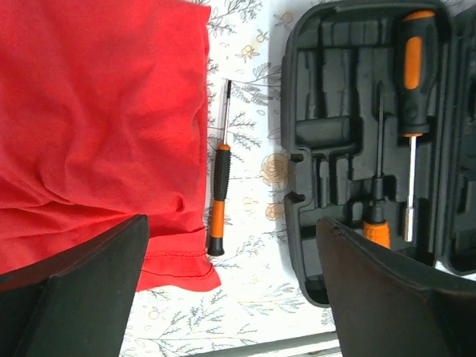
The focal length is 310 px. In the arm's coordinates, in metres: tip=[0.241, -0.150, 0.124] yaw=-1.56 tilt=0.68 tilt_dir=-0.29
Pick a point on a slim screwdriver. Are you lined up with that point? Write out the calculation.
Slim screwdriver: pixel (219, 198)
Where the gripper would land if lowered vertically: (205, 180)
Gap right in the picture ≈ 0.014 m
Gap up in the picture ≈ -0.017 m
Picture right, in the arm's axes = (cos(yaw), sin(yaw)) = (cos(-1.56), sin(-1.56)) = (0.011, -1.000)
Picture up, in the arm's axes = (-sin(yaw), cos(yaw)) = (1.000, 0.011)
Move = gap right × picture right + gap up × picture up = 0.014 × (0.011, -1.000) + (-0.017) × (1.000, 0.011) = (-0.017, -0.014) m
New position = tip + move = (0.241, -0.150) + (-0.017, -0.014) = (0.224, -0.164) m
Distance to move = √((-0.017)² + (-0.014)²) = 0.022 m
Lined up (within 0.02 m)? 0.022 ≥ 0.02, so no
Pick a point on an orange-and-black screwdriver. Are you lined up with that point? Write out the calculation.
Orange-and-black screwdriver: pixel (413, 66)
Where the gripper would land if lowered vertically: (205, 180)
Gap right in the picture ≈ 0.166 m
Gap up in the picture ≈ 0.087 m
Picture right, in the arm's axes = (cos(yaw), sin(yaw)) = (cos(-1.56), sin(-1.56)) = (0.011, -1.000)
Picture up, in the arm's axes = (-sin(yaw), cos(yaw)) = (1.000, 0.011)
Move = gap right × picture right + gap up × picture up = 0.166 × (0.011, -1.000) + 0.087 × (1.000, 0.011) = (0.089, -0.165) m
New position = tip + move = (0.241, -0.150) + (0.089, -0.165) = (0.330, -0.315) m
Distance to move = √(0.089² + (-0.165)²) = 0.187 m
Lined up (within 0.02 m)? 0.187 ≥ 0.02, so no
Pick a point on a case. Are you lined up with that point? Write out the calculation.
Case: pixel (333, 106)
Where the gripper would land if lowered vertically: (205, 180)
Gap right in the picture ≈ 0.102 m
Gap up in the picture ≈ 0.056 m
Picture right, in the arm's axes = (cos(yaw), sin(yaw)) = (cos(-1.56), sin(-1.56)) = (0.011, -1.000)
Picture up, in the arm's axes = (-sin(yaw), cos(yaw)) = (1.000, 0.011)
Move = gap right × picture right + gap up × picture up = 0.102 × (0.011, -1.000) + 0.056 × (1.000, 0.011) = (0.057, -0.101) m
New position = tip + move = (0.241, -0.150) + (0.057, -0.101) = (0.298, -0.251) m
Distance to move = √(0.057² + (-0.101)²) = 0.116 m
Lined up (within 0.02 m)? 0.116 ≥ 0.02, so no
